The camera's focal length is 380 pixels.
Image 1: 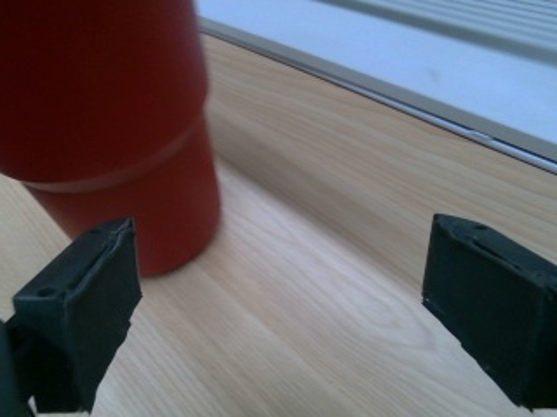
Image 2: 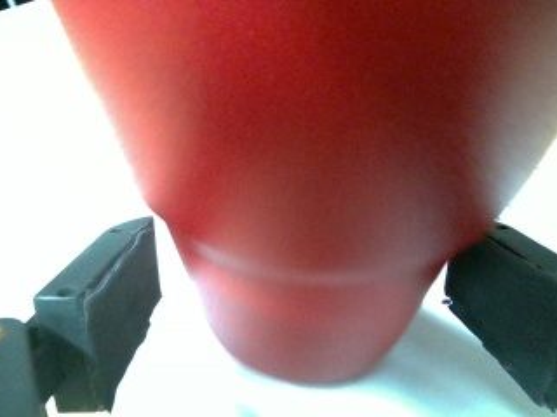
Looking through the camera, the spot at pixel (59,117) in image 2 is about 9.2 inches away.
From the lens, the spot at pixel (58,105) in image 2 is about 9.5 inches away.
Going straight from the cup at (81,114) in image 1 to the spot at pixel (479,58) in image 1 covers 9.1 inches.
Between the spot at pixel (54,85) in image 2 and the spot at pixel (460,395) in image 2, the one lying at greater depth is the spot at pixel (54,85) in image 2.
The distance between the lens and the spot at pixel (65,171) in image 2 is 7.8 inches.
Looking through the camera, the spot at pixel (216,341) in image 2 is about 4.9 inches away.
